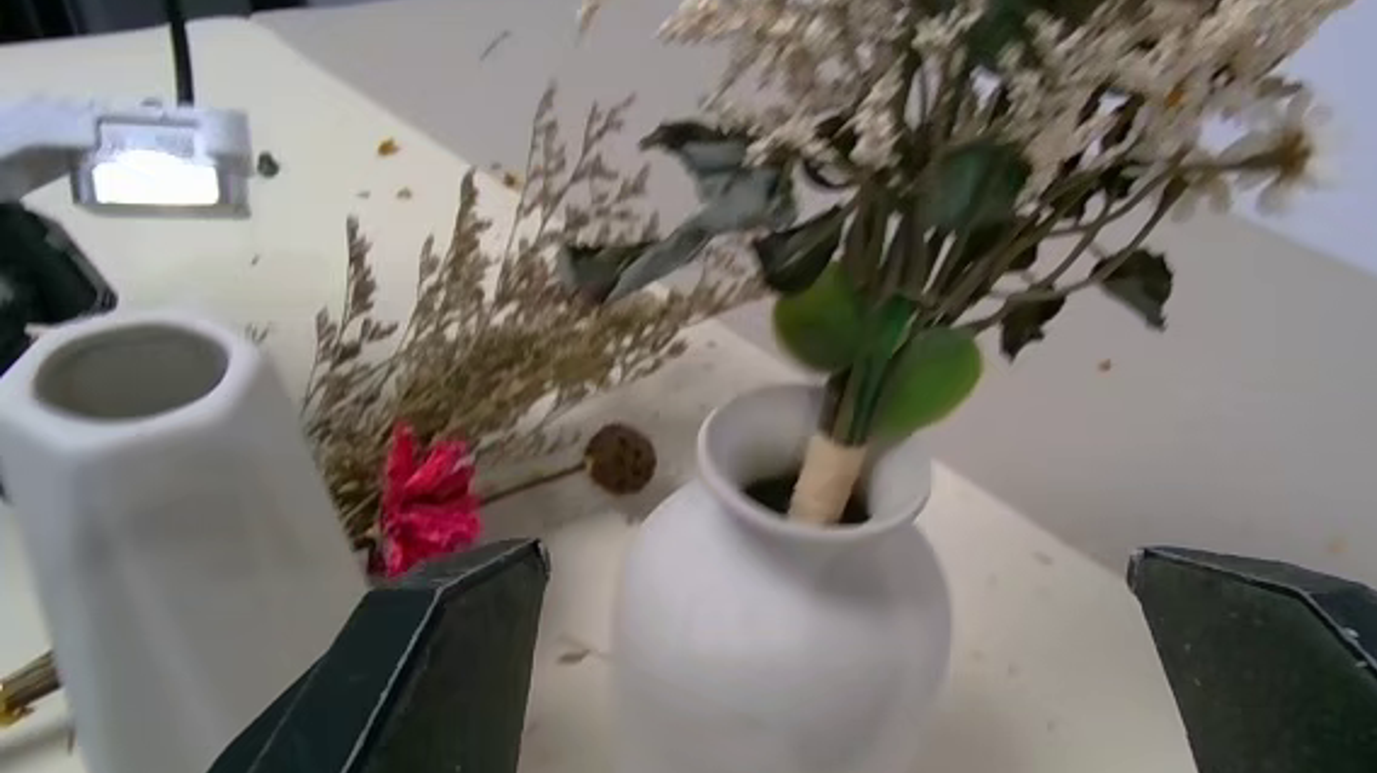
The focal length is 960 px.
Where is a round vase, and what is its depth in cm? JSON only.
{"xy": [776, 670], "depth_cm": 20.1}
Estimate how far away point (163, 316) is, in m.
0.183
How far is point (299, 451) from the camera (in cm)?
18.7
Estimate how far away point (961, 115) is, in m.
0.155
